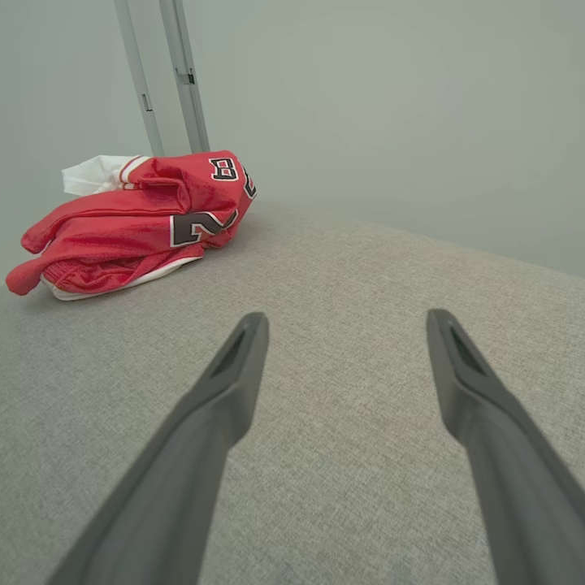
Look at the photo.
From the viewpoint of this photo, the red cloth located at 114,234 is 35 cm away.
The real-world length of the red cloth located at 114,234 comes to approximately 22 cm.
